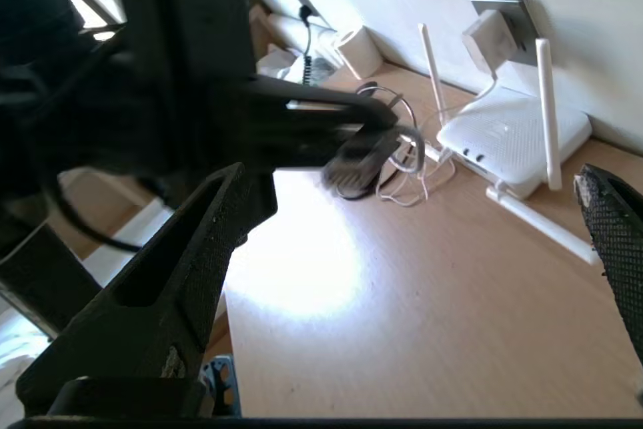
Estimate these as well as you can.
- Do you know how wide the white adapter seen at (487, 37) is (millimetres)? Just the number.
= 50
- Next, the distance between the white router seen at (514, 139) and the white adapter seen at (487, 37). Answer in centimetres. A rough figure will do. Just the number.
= 12
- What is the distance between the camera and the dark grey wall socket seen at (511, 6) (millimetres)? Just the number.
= 456
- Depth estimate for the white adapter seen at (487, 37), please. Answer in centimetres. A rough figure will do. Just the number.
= 48
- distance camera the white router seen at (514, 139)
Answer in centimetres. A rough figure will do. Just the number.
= 52
